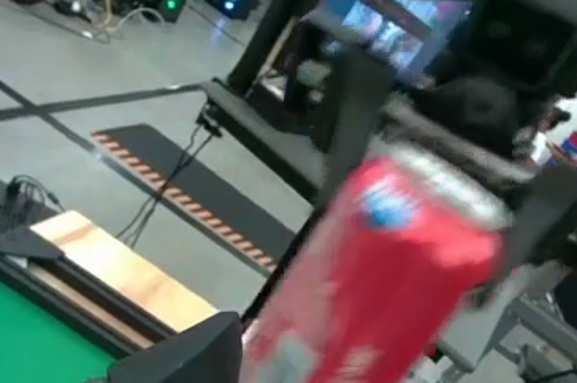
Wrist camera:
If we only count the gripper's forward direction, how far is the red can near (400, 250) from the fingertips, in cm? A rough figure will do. 6 cm along the approach axis.
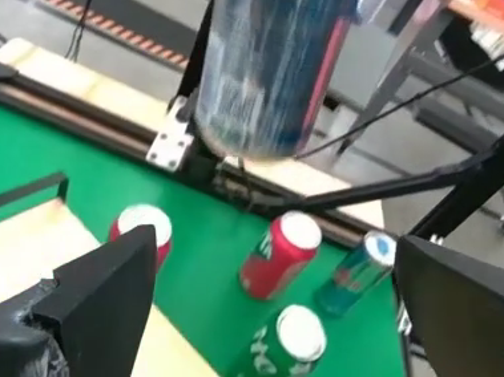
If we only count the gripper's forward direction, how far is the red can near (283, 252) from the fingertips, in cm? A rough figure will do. 36 cm along the approach axis.
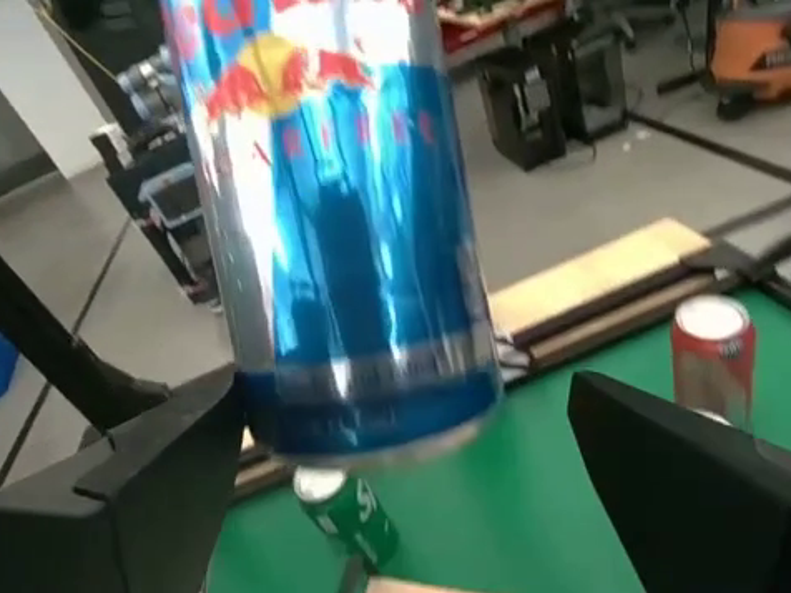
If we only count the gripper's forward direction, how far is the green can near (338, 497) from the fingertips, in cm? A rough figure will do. 20 cm along the approach axis.
